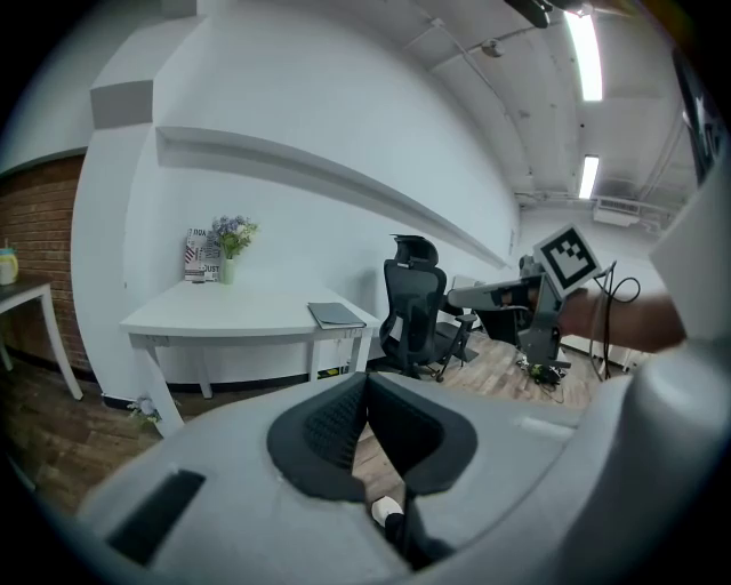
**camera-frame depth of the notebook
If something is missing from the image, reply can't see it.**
0.592 metres

